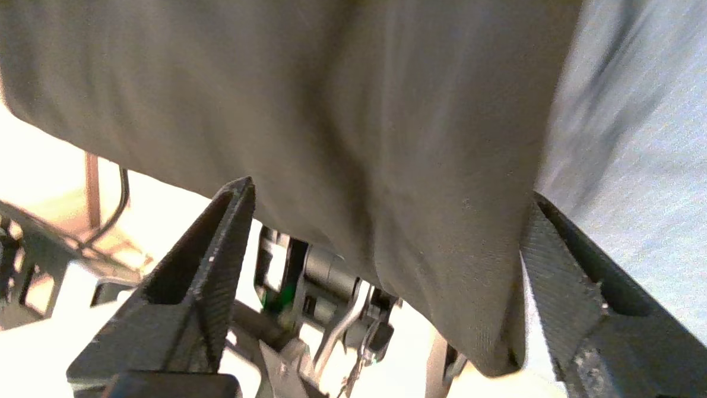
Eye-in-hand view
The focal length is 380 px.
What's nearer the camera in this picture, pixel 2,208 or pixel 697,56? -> pixel 697,56
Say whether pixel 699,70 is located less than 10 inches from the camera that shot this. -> yes
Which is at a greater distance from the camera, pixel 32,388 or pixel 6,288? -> pixel 6,288
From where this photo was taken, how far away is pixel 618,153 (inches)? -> 7.0 inches
